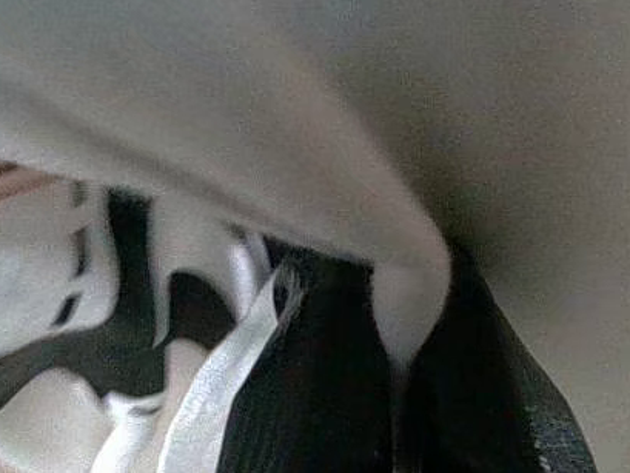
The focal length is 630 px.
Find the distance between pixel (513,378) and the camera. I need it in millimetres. The camera is 64 millimetres from pixel (513,378).
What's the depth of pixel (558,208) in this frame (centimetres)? Close to 8 centimetres.
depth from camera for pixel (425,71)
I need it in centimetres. Maybe 7 centimetres.
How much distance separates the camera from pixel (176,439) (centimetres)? Estimated at 11 centimetres.
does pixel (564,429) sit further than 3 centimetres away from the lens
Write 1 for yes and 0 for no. 1
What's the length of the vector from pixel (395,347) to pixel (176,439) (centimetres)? Somewhere around 6 centimetres.
